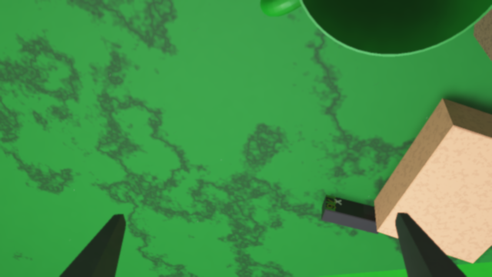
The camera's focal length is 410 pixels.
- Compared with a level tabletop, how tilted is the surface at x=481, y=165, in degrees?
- 0°.
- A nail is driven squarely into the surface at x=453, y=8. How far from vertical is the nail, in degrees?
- 89°.
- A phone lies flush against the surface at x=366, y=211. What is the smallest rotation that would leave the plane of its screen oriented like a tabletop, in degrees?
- 90°.
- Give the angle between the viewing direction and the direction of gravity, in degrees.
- 37°.
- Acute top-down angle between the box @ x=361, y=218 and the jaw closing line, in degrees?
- 11°.
